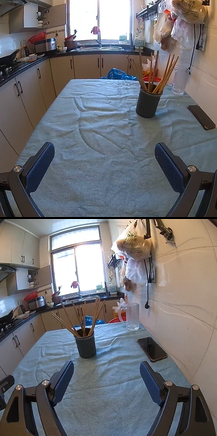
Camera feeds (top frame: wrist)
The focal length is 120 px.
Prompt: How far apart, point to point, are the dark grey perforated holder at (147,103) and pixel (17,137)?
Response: 44.0 in

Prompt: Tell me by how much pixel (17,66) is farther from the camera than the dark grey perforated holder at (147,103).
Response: 22.8 in

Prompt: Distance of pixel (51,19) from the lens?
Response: 57.5 in

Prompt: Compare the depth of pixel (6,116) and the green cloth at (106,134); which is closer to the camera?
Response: the green cloth at (106,134)

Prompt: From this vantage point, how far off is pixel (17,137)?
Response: 33.1 in

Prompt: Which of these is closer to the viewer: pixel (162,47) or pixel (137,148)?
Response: pixel (137,148)

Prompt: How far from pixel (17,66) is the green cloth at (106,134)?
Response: 49.9 in

